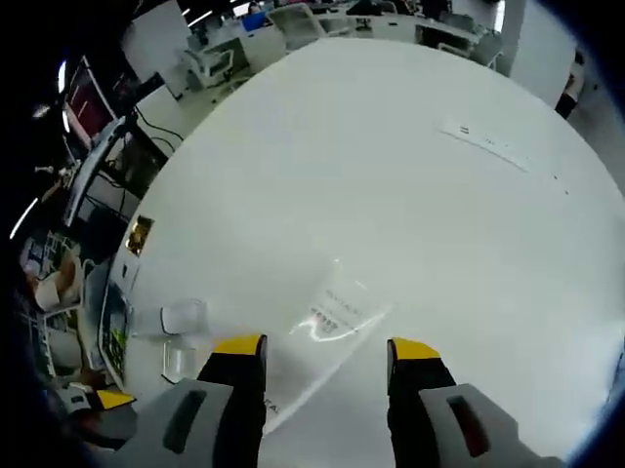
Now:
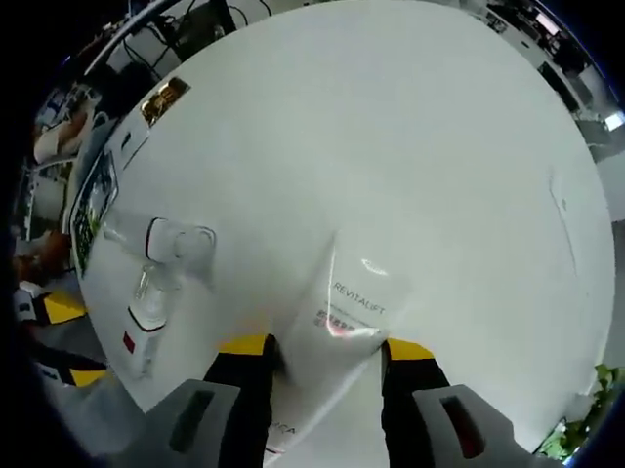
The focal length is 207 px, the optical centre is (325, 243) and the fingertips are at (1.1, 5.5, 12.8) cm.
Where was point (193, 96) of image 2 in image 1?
[162, 222]
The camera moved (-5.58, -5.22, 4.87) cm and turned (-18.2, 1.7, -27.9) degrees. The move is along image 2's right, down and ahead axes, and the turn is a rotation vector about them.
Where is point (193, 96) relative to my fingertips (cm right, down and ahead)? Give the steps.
Match in image 1: (162, 222)
Lens distortion: too large to triangulate
Depth by eye: about 13.8 cm
Right of the camera: about -13.6 cm
Down from the camera: about -15.3 cm
Offset = (right, down, depth) - fingertips = (-13.6, -15.3, 13.8) - (1.1, 5.5, 12.8) = (-14.7, -20.8, 1.0) cm
Would closing now pinch that exact spot? no
